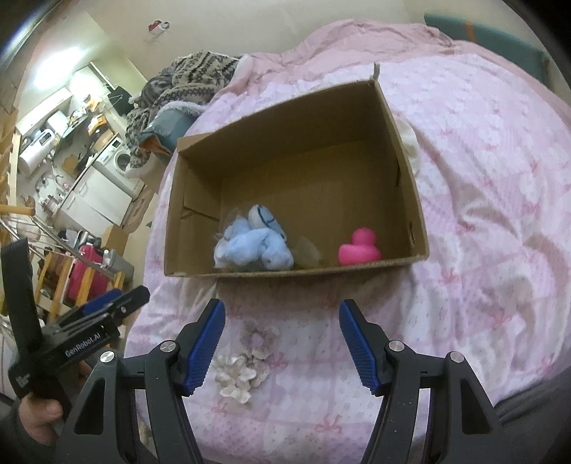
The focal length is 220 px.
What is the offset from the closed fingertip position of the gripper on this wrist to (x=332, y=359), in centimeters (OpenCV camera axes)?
(4.7, 7.4, 6.6)

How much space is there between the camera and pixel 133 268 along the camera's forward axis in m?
1.487

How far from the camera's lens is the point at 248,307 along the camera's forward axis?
0.893 feet

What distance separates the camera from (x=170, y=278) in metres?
0.352

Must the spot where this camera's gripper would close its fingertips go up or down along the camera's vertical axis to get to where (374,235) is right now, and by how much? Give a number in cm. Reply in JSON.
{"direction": "up", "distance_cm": 5.0}

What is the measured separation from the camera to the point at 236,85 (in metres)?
0.749

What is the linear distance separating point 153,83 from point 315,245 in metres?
1.117

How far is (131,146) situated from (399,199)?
3.649 feet

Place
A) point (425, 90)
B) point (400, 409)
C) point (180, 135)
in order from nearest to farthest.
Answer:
point (400, 409) < point (425, 90) < point (180, 135)

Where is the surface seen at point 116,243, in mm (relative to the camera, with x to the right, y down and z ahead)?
(-1679, -39, 1746)

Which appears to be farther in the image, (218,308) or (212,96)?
(212,96)

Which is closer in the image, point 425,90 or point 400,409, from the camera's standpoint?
point 400,409

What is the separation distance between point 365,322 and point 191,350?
0.075m

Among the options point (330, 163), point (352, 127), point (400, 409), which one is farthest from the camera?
point (330, 163)

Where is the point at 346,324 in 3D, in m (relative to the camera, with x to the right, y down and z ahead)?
(0.031, 0.038, 0.101)

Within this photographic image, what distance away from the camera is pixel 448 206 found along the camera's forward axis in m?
0.227

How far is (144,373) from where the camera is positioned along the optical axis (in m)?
0.060

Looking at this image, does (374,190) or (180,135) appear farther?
(180,135)

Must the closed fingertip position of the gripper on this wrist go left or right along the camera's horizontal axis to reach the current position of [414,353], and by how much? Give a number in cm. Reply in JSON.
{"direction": "right", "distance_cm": 4.9}

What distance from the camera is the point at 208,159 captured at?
0.998 feet

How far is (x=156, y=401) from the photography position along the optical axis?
0.046 m

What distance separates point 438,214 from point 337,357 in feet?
0.701

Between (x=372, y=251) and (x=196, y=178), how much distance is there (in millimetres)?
271

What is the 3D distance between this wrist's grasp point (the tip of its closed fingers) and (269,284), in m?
0.148

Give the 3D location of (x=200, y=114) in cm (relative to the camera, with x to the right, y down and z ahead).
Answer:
(-30.3, -48.2, 64.7)

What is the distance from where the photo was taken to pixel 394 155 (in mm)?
198

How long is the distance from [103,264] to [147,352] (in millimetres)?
1501
